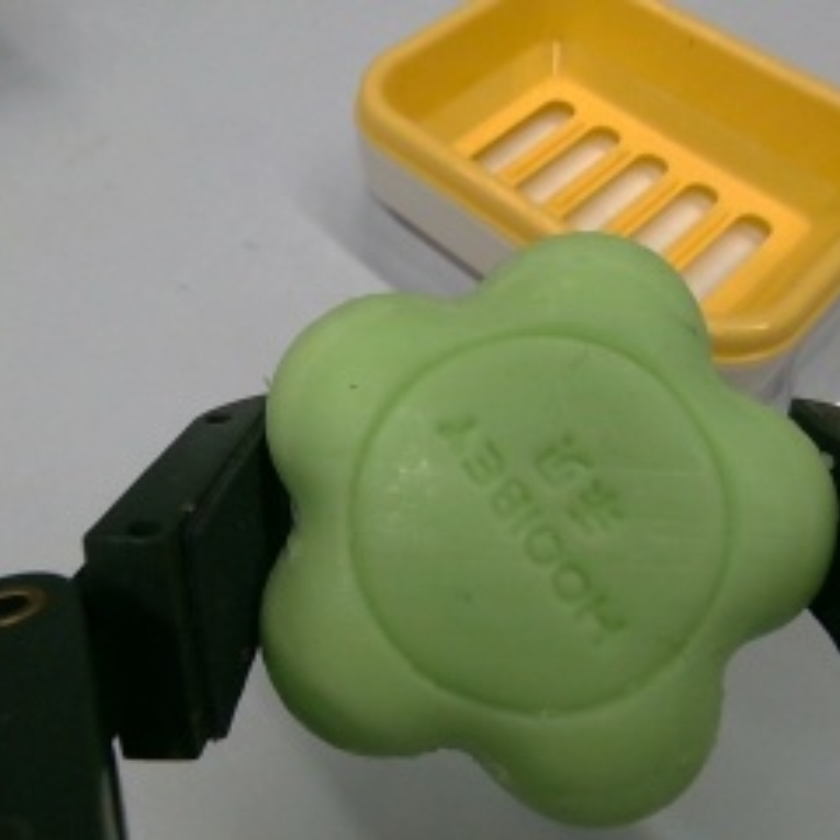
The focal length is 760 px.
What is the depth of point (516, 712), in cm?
6.9
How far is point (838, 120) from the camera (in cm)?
19.4
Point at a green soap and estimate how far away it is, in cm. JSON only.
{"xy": [565, 509], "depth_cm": 6.9}
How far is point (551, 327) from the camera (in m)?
0.071
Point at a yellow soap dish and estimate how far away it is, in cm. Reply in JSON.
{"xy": [565, 113], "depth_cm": 23.3}
